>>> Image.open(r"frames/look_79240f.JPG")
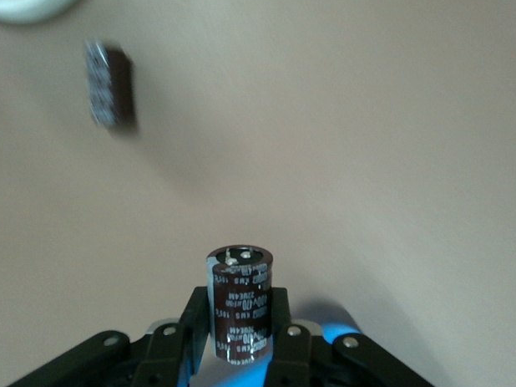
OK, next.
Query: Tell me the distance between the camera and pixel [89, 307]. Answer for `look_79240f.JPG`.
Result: About 323 mm.
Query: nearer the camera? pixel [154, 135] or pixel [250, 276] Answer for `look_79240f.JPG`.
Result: Pixel [250, 276].
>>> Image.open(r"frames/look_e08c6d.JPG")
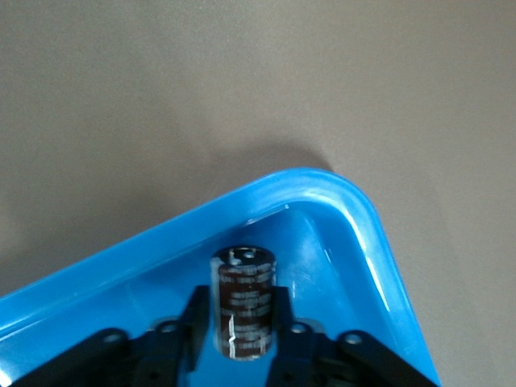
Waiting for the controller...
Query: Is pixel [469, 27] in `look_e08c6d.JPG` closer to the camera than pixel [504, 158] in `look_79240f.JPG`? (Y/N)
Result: Y.
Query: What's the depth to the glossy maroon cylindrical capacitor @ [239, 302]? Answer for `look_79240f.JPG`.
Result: About 134 mm.
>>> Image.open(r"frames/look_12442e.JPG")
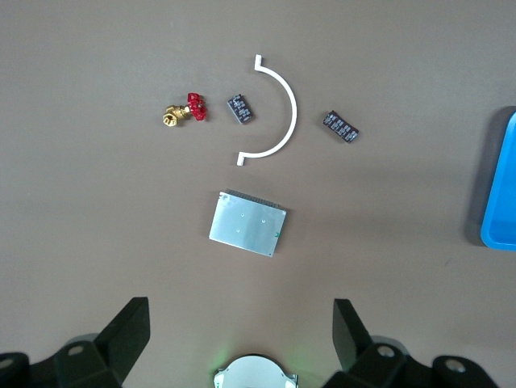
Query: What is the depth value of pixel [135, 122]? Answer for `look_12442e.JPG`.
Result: About 605 mm.
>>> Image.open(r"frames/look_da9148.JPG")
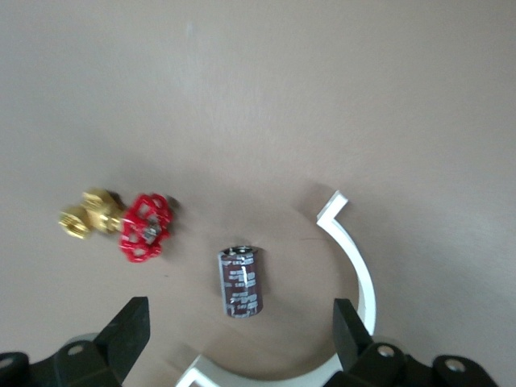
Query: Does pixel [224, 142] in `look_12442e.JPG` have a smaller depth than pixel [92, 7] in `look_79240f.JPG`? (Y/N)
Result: N.
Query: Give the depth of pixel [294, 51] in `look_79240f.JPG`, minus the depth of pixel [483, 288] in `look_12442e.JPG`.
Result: -360 mm.
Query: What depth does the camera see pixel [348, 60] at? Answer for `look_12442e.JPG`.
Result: About 553 mm.
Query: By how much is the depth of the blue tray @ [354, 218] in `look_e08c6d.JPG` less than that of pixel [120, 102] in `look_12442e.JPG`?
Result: 471 mm.
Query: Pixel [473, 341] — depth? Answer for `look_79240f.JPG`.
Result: About 316 mm.
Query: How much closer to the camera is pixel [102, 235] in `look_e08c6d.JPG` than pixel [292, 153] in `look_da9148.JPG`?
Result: 77 mm.
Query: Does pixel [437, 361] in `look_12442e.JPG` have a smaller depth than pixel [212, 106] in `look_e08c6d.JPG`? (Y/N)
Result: Y.
